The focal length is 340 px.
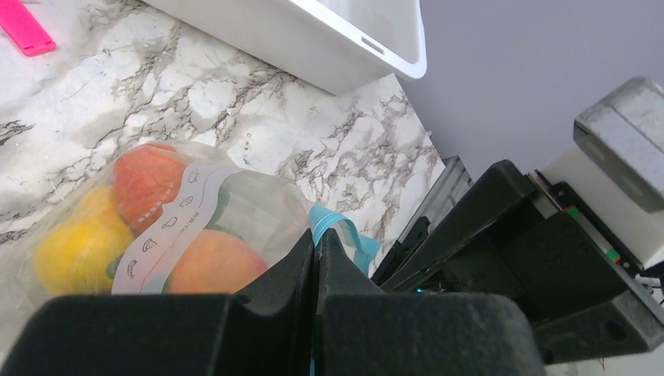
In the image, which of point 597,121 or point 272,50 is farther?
point 272,50

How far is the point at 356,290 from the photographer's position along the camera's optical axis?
79 mm

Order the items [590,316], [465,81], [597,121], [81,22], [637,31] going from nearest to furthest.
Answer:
1. [597,121]
2. [590,316]
3. [81,22]
4. [637,31]
5. [465,81]

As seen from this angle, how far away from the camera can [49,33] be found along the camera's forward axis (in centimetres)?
30.9

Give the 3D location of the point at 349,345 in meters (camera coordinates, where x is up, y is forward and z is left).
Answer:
(-0.014, 0.031, -0.001)

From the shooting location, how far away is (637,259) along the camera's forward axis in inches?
5.59

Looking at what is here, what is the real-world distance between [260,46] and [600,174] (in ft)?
1.28

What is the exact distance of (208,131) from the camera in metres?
0.39

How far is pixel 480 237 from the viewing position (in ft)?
0.63

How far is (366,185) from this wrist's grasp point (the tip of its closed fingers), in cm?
41.0

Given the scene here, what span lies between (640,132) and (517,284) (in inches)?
3.87

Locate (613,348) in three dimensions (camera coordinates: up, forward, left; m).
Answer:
(-0.063, 0.137, -0.113)

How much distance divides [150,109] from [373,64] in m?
0.27

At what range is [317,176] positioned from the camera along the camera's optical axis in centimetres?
48.7

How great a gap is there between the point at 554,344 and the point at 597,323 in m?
0.02

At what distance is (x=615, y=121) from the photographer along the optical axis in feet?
0.38

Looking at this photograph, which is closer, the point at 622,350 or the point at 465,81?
the point at 622,350

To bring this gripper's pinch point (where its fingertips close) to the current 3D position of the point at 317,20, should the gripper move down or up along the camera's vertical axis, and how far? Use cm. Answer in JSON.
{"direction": "up", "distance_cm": 19.2}

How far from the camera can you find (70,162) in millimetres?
300

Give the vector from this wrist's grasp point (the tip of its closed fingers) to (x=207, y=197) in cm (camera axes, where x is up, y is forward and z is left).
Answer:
(1.5, 6.2, 7.3)

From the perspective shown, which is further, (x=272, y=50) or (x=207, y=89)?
(x=272, y=50)

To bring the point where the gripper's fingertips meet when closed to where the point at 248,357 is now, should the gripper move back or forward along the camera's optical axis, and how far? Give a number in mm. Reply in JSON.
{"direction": "back", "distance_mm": 108}

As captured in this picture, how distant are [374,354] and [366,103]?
0.59 meters

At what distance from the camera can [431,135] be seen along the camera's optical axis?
29.75 inches

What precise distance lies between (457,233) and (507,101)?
55.3 centimetres

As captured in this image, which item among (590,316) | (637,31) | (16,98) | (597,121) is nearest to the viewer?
(597,121)

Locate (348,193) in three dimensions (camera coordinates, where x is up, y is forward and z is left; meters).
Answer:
(-0.003, 0.522, -0.021)
